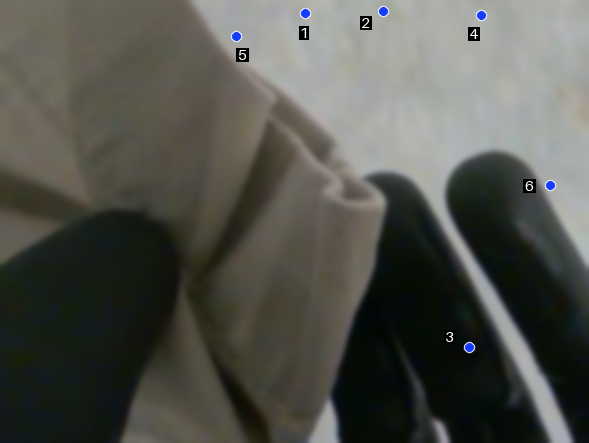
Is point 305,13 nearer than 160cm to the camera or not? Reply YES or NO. YES.
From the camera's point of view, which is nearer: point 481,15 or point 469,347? point 469,347
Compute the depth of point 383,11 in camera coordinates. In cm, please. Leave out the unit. 66.2
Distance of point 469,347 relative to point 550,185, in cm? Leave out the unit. 54.8
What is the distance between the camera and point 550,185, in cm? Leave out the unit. 63.9
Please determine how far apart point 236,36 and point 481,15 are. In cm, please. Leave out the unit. 23.1
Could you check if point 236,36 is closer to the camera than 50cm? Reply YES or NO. NO.
